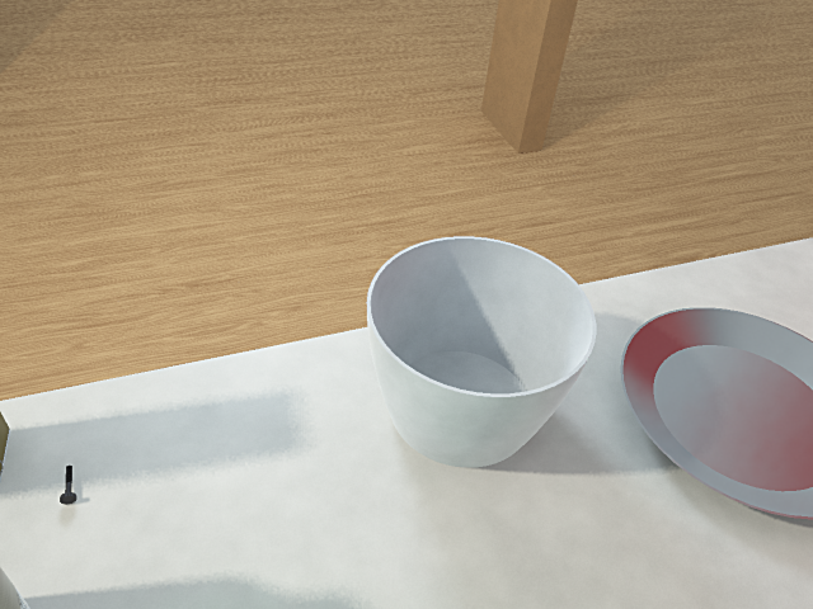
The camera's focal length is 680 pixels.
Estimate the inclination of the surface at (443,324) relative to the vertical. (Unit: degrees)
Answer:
approximately 15 degrees
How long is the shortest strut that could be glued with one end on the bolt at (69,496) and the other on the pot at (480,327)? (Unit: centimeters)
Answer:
approximately 20.4 centimeters
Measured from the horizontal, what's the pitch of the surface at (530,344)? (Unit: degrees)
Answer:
approximately 76 degrees
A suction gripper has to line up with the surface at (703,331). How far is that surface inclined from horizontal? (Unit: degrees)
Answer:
approximately 28 degrees
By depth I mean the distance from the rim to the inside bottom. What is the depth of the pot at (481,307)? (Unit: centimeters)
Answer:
approximately 10.0 centimeters
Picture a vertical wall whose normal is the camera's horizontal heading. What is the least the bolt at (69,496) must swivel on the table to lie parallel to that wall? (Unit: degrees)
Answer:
approximately 72 degrees
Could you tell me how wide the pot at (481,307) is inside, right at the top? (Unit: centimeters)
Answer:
approximately 14.4 centimeters
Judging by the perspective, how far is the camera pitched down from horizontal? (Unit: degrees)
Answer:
approximately 43 degrees
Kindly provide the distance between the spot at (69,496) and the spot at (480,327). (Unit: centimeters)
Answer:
approximately 30.9 centimeters
